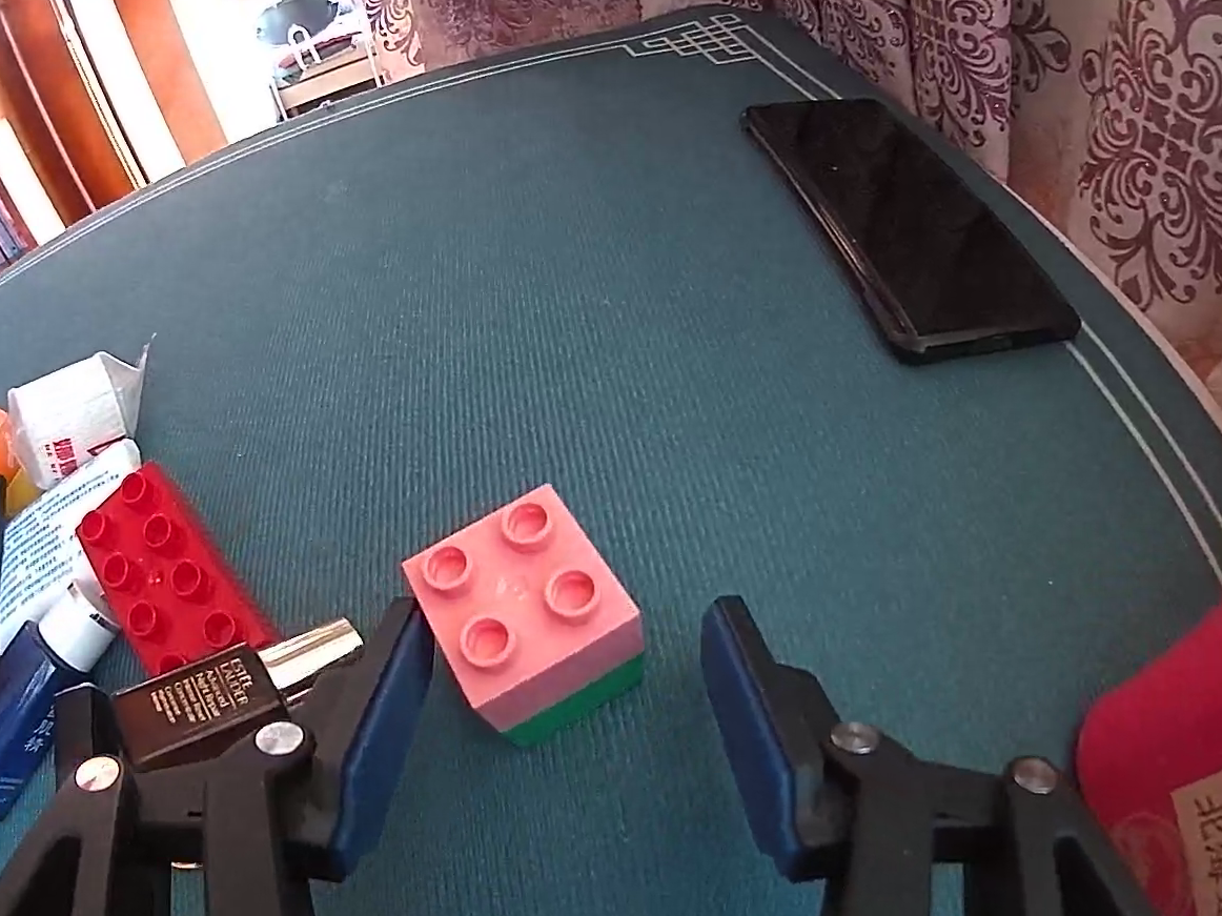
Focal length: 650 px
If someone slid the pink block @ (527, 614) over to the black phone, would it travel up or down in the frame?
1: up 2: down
1
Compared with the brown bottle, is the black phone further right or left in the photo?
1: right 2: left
1
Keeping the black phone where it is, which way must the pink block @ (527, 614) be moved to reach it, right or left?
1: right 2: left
1
